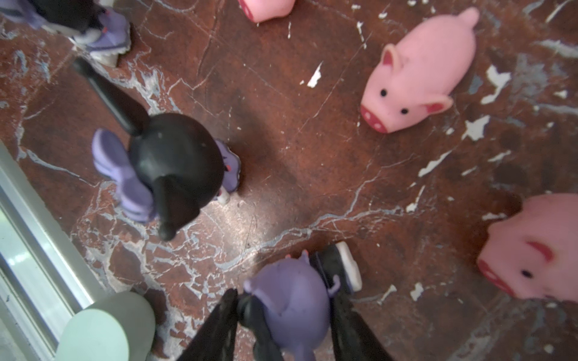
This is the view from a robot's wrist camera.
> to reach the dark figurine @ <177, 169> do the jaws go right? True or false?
False
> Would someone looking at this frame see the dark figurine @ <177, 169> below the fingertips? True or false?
False
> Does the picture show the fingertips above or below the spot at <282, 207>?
Below
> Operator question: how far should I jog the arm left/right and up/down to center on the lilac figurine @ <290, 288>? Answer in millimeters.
Right by 5 millimetres, up by 13 millimetres
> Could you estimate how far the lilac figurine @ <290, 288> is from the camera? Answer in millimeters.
84 millimetres
